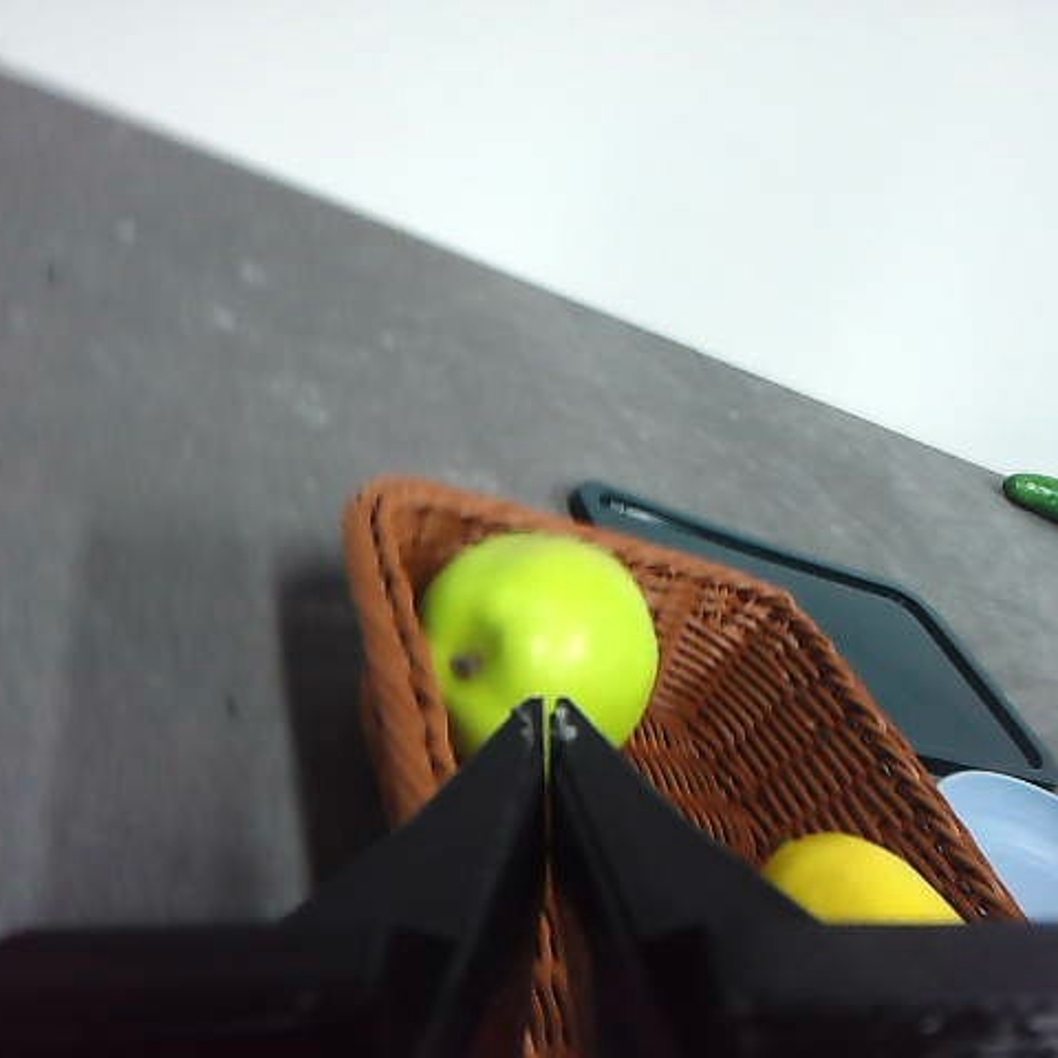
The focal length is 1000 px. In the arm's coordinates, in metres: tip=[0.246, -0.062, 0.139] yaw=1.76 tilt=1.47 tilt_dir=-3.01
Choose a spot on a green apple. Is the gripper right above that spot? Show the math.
Green apple: at (527, 616)
Where the gripper would land: below the image
Gap right in the image ≈ 0.021 m
Gap up in the image ≈ 0.117 m
Image right, in the arm's axes = (cos(yaw), sin(yaw)) = (cos(1.76), sin(1.76)) = (-0.188, 0.982)
Image up, in the arm's axes = (-sin(yaw), cos(yaw)) = (-0.982, -0.188)
Move = gap right * image right + gap up * image up = 0.021 * (-0.188, 0.982) + 0.117 * (-0.982, -0.188) = (-0.119, -0.001) m
Goal = tip + move = (0.246, -0.062) + (-0.119, -0.001) = (0.127, -0.063) m
Length of the move = sqrt((-0.119)^2 + (-0.001)^2) = 0.119 m
Lined up (within 0.02 m)? 0.119 >= 0.02, so no
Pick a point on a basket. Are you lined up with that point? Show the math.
Basket: at (768, 743)
Where the gripper would land: below the image
Gap right in the image ≈ 0.142 m
Gap up in the image ≈ 0.183 m
Image right, in the arm's axes = (cos(yaw), sin(yaw)) = (cos(1.76), sin(1.76)) = (-0.188, 0.982)
Image up, in the arm's axes = (-sin(yaw), cos(yaw)) = (-0.982, -0.188)
Move = gap right * image right + gap up * image up = 0.142 * (-0.188, 0.982) + 0.183 * (-0.982, -0.188) = (-0.206, 0.105) m
Goal = tip + move = (0.246, -0.062) + (-0.206, 0.105) = (0.040, 0.043) m
Length of the move = sqrt((-0.206)^2 + 0.105^2) = 0.231 m
Lined up (within 0.02 m)? 0.231 >= 0.02, so no
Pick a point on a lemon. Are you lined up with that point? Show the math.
Lemon: at (847, 880)
Where the gripper would land: below the image
Gap right in the image ≈ 0.126 m
Gap up in the image ≈ 0.089 m
Image right, in the arm's axes = (cos(yaw), sin(yaw)) = (cos(1.76), sin(1.76)) = (-0.188, 0.982)
Image up, in the arm's axes = (-sin(yaw), cos(yaw)) = (-0.982, -0.188)
Move = gap right * image right + gap up * image up = 0.126 * (-0.188, 0.982) + 0.089 * (-0.982, -0.188) = (-0.111, 0.107) m
Goal = tip + move = (0.246, -0.062) + (-0.111, 0.107) = (0.135, 0.045) m
Length of the move = sqrt((-0.111)^2 + 0.107^2) = 0.154 m
Lined up (within 0.02 m)? 0.154 >= 0.02, so no
